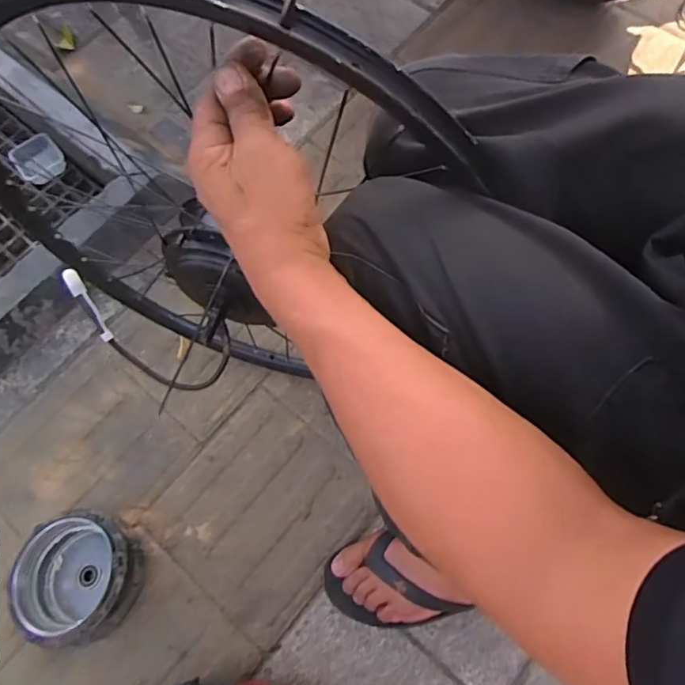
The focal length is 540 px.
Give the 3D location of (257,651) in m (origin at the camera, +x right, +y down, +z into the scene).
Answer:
(-0.107, 0.389, 0.692)

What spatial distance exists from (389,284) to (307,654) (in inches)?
21.97

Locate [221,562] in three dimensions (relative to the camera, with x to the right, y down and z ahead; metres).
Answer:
(-0.161, 0.292, 0.728)

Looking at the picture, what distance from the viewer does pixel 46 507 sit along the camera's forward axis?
75.6 cm

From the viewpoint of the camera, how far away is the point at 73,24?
104.8 cm

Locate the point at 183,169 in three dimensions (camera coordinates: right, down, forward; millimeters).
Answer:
(-273, -298, 930)

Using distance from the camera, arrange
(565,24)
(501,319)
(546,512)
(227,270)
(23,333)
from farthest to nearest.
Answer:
(565,24) → (23,333) → (227,270) → (501,319) → (546,512)

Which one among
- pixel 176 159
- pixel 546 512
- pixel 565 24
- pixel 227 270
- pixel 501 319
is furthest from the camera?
pixel 565 24

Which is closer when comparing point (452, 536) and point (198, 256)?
point (452, 536)

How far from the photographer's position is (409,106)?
33.6cm

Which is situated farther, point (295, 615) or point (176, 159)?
point (176, 159)

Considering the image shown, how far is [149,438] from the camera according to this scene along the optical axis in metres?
0.786

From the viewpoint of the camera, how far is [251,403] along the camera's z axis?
31.63 inches

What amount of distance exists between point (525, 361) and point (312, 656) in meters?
0.552

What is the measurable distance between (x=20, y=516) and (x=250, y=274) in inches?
25.12

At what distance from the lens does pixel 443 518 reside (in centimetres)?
24.6

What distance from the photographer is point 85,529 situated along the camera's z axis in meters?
0.726

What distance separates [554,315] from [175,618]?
0.634 metres

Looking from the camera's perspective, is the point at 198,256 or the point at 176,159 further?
the point at 176,159

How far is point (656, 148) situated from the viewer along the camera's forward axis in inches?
13.92

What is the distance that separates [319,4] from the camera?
41.92 inches

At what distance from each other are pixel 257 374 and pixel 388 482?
1.869 ft

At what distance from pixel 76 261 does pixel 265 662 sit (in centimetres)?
55.7
